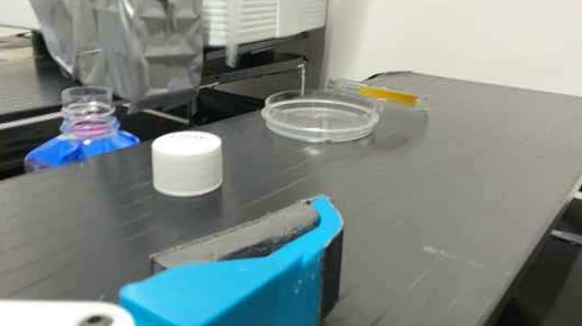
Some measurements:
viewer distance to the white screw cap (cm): 26.0
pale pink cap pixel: pale pink cap not visible
